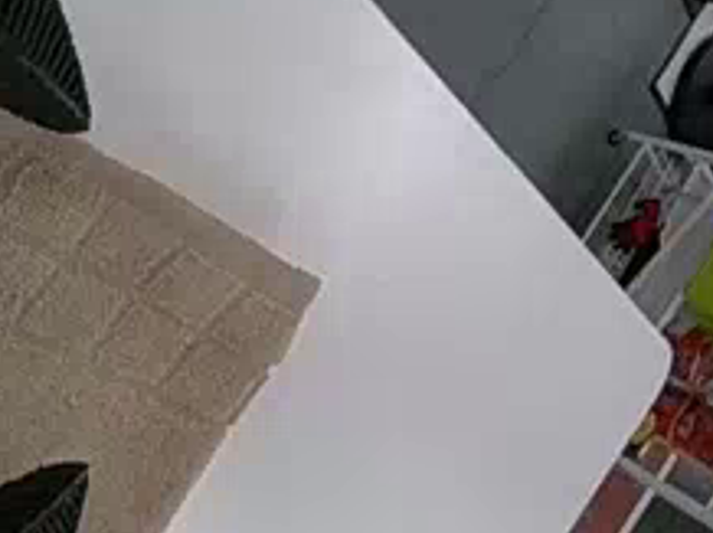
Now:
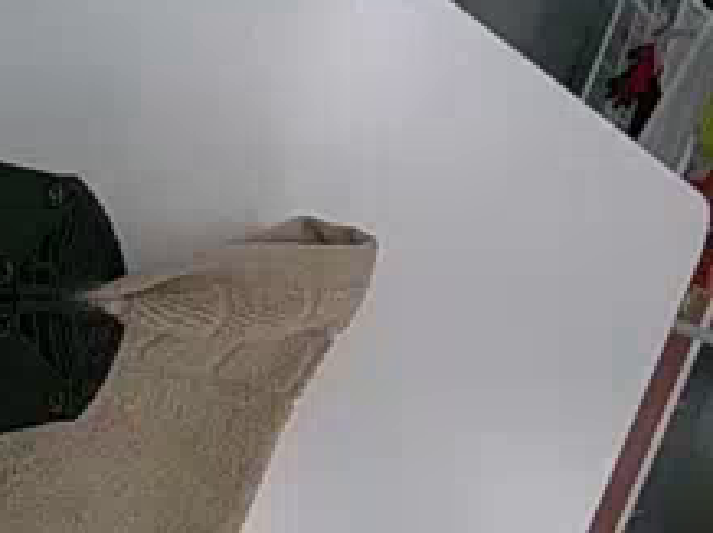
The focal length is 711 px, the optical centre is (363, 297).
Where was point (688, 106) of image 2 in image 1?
[681, 264]
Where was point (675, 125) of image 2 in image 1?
[666, 280]
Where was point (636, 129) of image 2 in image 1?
[629, 274]
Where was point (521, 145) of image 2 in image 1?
[515, 260]
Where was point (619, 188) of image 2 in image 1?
[593, 318]
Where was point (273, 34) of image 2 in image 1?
[331, 121]
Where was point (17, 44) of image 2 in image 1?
[134, 83]
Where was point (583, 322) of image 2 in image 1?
[538, 431]
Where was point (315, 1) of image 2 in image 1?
[371, 103]
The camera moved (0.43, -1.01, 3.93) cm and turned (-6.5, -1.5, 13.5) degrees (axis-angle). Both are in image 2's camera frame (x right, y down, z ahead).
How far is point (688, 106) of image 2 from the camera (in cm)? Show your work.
In image 1: (681, 264)
Lens distortion: small
Without the rotation = (681, 264) rotated by (6.5, 1.5, -13.5) degrees = (683, 104)
Disparity in x = 683 − 688 = -5 px, too small to triangulate
Depth ≈ 178.3 cm
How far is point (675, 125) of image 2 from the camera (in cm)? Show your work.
In image 1: (666, 280)
Lens distortion: small
Without the rotation = (666, 280) rotated by (6.5, 1.5, -13.5) degrees = (671, 124)
Disparity in x = 671 − 675 = -4 px, too small to triangulate
Depth ≈ 177.8 cm
